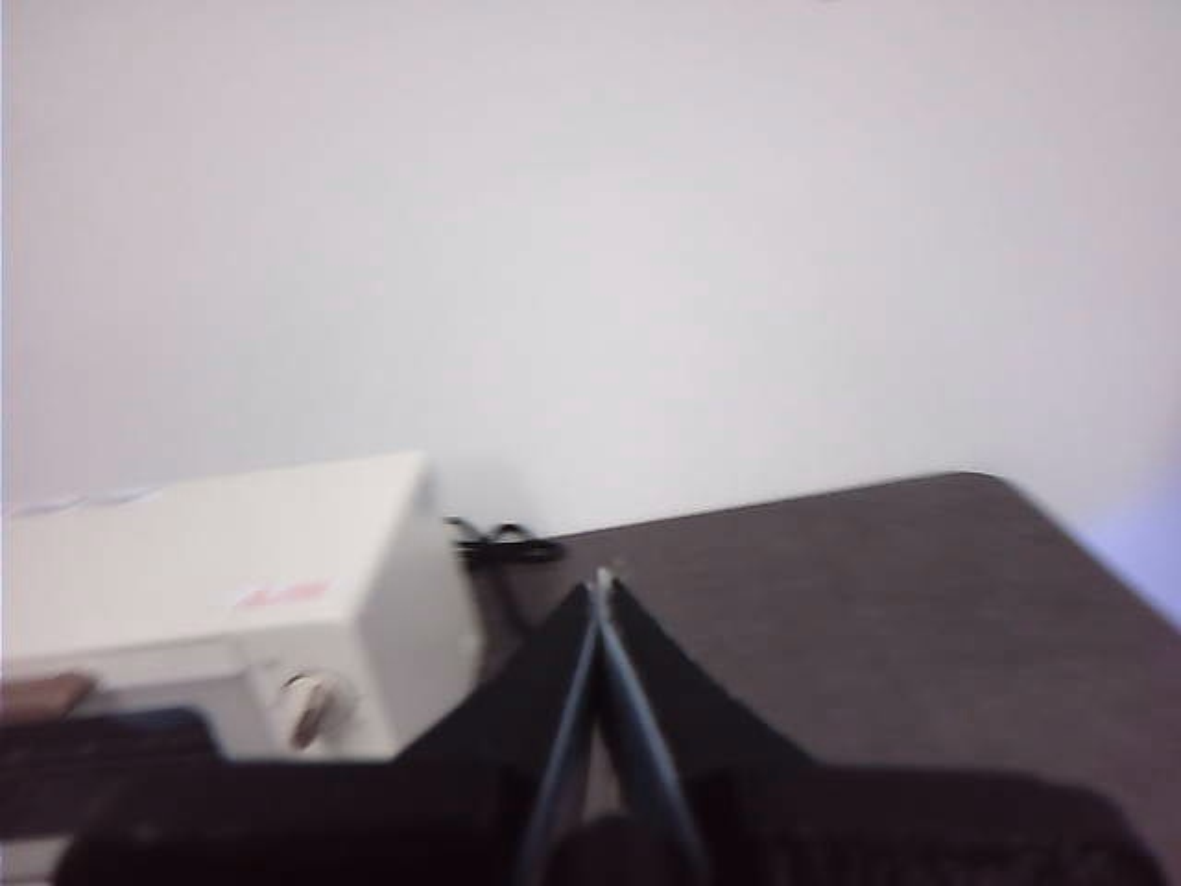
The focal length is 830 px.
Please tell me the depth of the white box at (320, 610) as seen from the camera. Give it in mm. The distance between the camera and the white box at (320, 610) comes out to 429 mm.
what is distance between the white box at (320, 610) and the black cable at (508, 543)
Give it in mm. The direct distance between the white box at (320, 610) and the black cable at (508, 543) works out to 429 mm.
